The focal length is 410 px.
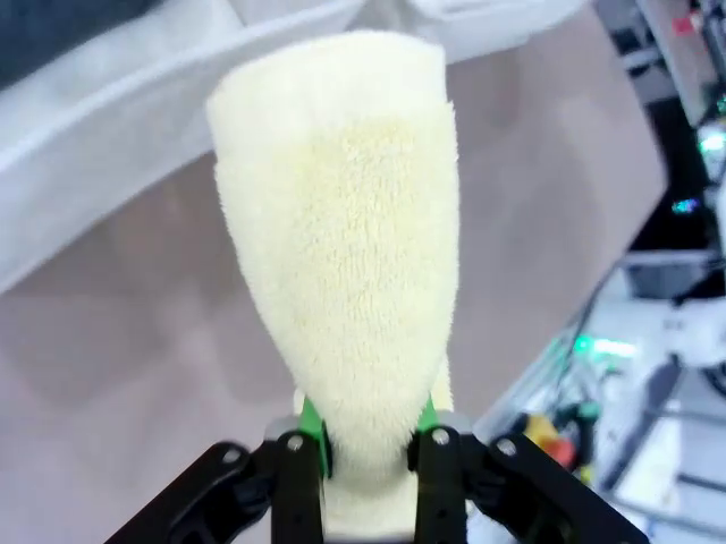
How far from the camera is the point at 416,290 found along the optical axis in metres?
0.11

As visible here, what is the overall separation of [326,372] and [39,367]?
0.748ft

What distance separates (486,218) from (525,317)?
0.11 m

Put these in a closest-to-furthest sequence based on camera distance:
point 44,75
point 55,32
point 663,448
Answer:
point 55,32 → point 44,75 → point 663,448

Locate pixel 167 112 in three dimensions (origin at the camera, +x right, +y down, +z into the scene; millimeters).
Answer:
(-86, -73, 156)

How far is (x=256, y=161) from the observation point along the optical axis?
102 mm

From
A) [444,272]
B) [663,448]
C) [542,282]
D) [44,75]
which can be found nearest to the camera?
[444,272]

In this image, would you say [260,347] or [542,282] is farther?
[542,282]

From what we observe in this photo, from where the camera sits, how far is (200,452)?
258mm

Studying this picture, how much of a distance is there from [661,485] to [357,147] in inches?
50.01

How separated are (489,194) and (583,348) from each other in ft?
1.45

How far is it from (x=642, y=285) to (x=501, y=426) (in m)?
1.91

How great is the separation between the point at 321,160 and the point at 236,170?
0.03 m

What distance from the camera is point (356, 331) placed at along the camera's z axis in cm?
10.9

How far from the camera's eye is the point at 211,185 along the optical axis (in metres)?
0.26

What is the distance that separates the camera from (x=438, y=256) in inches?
4.43

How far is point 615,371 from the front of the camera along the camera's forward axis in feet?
2.14

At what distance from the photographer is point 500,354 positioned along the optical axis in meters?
0.38

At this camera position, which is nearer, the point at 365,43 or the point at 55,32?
the point at 365,43

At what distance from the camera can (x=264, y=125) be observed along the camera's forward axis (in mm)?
99

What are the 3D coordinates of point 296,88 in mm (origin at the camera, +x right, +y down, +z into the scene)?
(-17, -48, 95)

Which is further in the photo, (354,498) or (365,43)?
(354,498)

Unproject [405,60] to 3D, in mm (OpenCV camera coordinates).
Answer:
(11, -57, 97)
